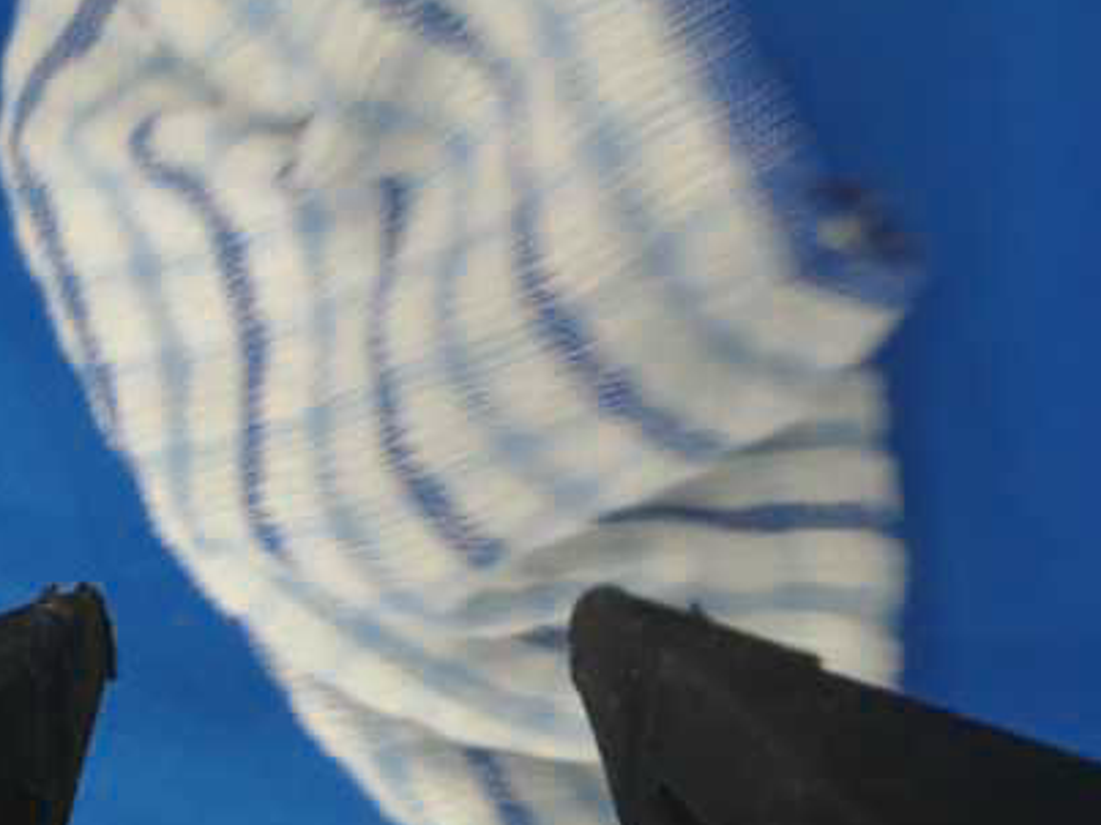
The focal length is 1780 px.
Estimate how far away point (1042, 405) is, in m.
0.271
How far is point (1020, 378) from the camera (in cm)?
27.1
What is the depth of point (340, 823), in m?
0.259
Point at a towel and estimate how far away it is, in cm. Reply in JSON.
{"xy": [443, 296], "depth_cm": 22.1}
